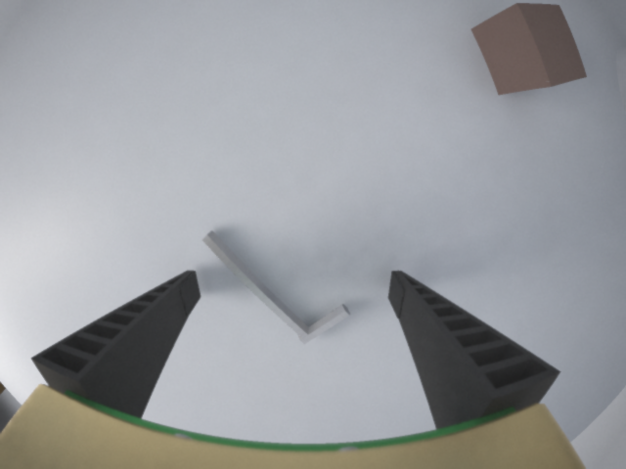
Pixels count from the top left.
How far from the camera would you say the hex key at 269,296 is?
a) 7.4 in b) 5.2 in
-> b)
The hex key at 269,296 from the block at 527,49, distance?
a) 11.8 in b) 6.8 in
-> b)
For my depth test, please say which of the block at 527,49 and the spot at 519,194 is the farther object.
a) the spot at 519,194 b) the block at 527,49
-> a)
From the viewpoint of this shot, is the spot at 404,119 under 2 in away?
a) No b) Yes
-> a)
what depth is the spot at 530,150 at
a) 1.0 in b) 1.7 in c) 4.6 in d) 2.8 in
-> c)
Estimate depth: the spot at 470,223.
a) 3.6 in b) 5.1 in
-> b)
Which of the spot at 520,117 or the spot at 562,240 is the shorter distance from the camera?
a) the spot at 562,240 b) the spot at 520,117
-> b)
